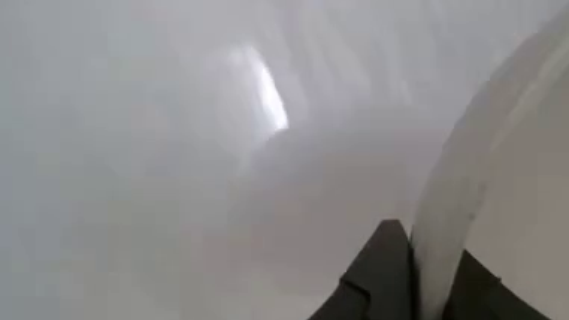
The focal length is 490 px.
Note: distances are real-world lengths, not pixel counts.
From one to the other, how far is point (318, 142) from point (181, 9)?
0.093 m

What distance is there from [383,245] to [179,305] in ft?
0.557

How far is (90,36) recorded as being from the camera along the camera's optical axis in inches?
9.33

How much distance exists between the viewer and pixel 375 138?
0.834 ft

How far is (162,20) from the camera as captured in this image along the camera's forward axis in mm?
242

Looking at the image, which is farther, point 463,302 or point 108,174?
point 108,174

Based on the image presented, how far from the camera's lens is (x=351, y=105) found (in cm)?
25.3

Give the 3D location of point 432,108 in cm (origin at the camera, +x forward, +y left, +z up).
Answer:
(26.0, -8.2, 2.9)

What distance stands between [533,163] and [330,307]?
0.076 m

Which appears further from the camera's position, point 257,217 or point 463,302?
point 257,217

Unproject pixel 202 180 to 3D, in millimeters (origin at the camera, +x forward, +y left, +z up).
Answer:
(240, 38, -10)

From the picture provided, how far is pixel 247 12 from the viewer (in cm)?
24.8

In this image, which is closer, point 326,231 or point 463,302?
point 463,302

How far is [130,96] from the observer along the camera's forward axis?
238 mm

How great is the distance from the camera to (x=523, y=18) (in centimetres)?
26.9

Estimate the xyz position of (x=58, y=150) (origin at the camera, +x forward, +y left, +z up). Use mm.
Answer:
(232, 100, 4)

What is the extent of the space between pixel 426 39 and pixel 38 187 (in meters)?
0.206

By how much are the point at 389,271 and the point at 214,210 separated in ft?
0.562

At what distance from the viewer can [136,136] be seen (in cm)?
23.7

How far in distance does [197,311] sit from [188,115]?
9.3 cm

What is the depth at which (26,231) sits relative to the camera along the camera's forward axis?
0.228m
